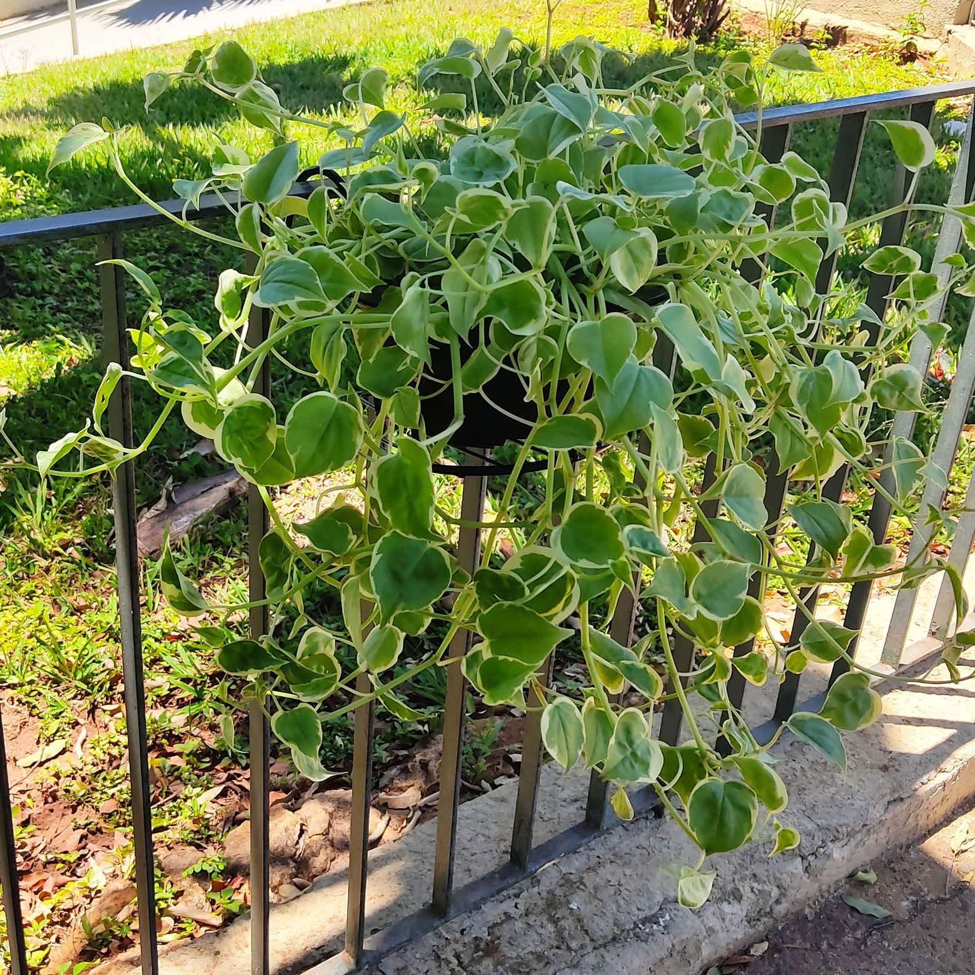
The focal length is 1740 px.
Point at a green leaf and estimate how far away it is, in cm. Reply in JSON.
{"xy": [406, 488], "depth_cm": 134.8}
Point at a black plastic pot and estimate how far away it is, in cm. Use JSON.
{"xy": [495, 391], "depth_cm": 148.0}
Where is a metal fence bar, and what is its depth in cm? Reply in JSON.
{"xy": [775, 479], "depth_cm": 215.4}
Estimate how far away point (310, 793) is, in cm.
257.3
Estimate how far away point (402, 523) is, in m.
1.357
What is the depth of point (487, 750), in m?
2.575
